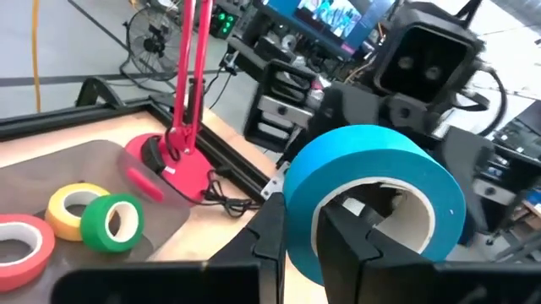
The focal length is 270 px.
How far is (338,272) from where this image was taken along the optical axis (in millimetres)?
75

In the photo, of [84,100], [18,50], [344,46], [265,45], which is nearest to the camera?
[84,100]

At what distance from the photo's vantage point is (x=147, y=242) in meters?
0.33

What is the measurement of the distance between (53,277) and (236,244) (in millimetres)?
292

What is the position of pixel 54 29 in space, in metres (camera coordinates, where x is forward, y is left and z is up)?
(2.172, 1.748, 1.004)

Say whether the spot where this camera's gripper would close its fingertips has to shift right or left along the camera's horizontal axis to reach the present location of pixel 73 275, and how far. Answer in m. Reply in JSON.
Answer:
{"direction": "left", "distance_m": 0.037}

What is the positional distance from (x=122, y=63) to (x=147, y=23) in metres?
0.43

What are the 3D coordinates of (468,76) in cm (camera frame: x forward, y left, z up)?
(17.2, -12.4, 5.0)

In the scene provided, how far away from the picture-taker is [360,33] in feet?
3.65

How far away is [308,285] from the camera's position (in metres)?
0.44

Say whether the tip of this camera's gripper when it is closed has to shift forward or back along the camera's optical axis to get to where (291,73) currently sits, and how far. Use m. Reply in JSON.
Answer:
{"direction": "forward", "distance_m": 0.072}

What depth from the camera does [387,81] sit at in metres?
0.18

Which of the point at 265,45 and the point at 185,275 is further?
the point at 265,45

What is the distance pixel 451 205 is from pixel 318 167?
0.05 m

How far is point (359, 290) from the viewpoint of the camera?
0.202 ft

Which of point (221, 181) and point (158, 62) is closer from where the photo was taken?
point (221, 181)

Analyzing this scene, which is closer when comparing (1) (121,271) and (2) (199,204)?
(1) (121,271)

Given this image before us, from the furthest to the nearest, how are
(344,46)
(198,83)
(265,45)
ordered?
(344,46), (265,45), (198,83)

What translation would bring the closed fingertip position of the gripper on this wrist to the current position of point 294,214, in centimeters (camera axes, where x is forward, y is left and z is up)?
(-1.6, 0.3, -0.1)

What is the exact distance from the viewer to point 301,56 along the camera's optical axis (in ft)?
3.06

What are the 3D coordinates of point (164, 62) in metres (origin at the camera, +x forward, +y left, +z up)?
(2.311, 0.917, 0.782)

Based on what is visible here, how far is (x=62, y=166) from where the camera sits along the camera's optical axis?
0.932ft

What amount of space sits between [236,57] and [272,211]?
2.725 feet

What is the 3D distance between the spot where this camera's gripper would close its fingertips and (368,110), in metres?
0.07

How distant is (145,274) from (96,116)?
0.48 meters

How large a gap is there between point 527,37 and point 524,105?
938 millimetres

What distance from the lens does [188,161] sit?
0.45 metres
